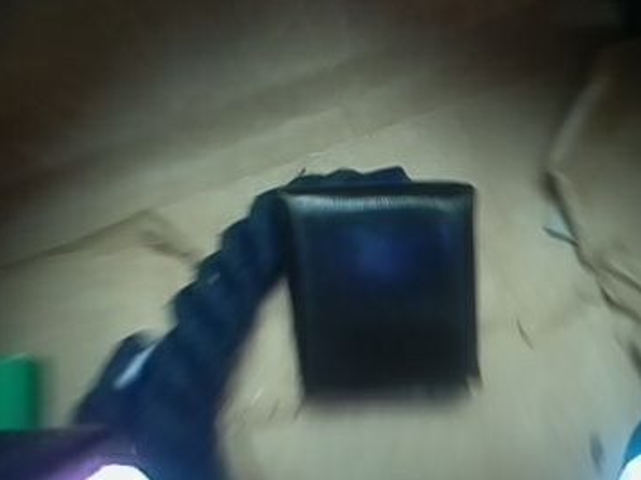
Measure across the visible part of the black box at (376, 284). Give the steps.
Real size: about 4.2 cm
Opposite edges: (289, 286), (475, 282)
Apparent size = sqrt((475 - 289)^2 + (286 - 282)^2) = 186 px
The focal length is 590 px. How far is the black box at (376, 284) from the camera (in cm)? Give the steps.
Depth = focal length * real size / apparent size = 590 * 4.2 / 186 = 13.3 cm
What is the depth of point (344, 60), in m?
0.164
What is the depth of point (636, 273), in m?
0.159
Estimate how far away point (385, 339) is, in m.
0.133
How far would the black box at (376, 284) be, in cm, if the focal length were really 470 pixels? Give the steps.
Depth = focal length * real size / apparent size = 470 * 4.2 / 186 = 10.6 cm
